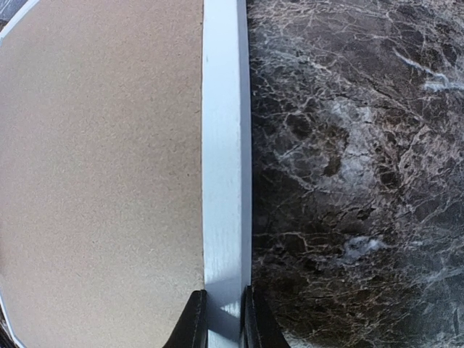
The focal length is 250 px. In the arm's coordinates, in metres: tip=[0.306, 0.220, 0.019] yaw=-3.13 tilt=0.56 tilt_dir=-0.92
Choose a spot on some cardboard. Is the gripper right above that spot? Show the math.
Cardboard: pixel (102, 261)
Going straight down, the gripper lands at: (226, 300)
Gap right in the picture ≈ -0.073 m
Gap up in the picture ≈ 0.004 m
Picture right, in the arm's axes = (cos(yaw), sin(yaw)) = (cos(-3.13), sin(-3.13)) = (-1.000, -0.012)
Picture up, in the arm's axes = (-sin(yaw), cos(yaw)) = (0.012, -1.000)
Move = gap right × picture right + gap up × picture up = -0.073 × (-1.000, -0.012) + 0.004 × (0.012, -1.000) = (0.073, -0.003) m
Target = tip + move = (0.306, 0.220) + (0.073, -0.003) = (0.379, 0.217) m
Distance to move = √(0.073² + (-0.003)²) = 0.073 m
Lined up (within 0.02 m)? 0.073 ≥ 0.02, so no
